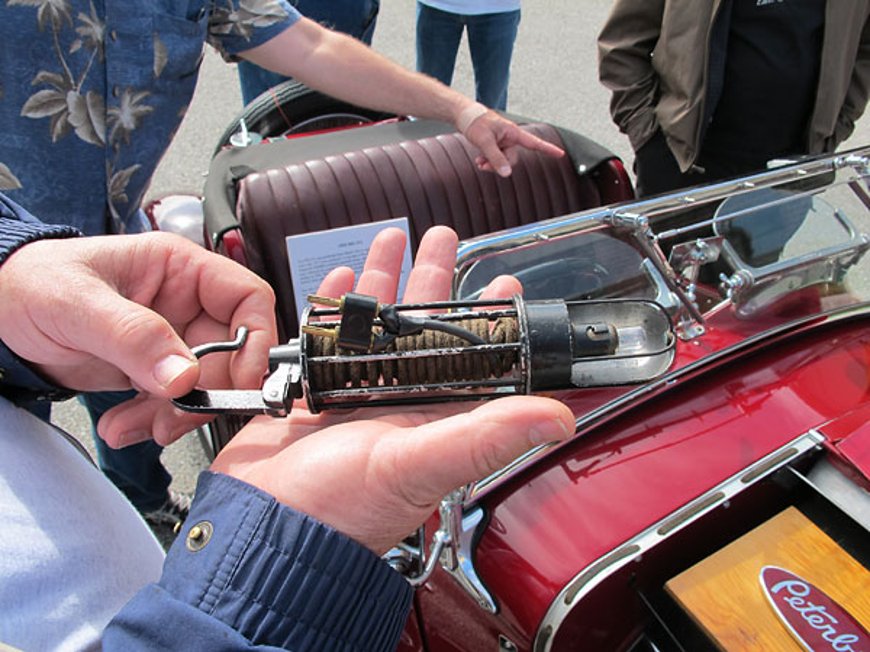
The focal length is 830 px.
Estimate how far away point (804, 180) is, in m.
1.015
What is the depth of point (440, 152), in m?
1.442
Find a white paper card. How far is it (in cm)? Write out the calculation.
Pixel: (335, 255)
Endpoints: (290, 270), (409, 232)
Span in pixels = sqrt((409 - 290)**2 + (270 - 232)**2) = 125 px
Real span ~ 20.0 cm
Distance = focal length * real span / span in pixels = 830 * 20.0 / 125 = 132.8 cm
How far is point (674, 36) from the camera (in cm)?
140.5
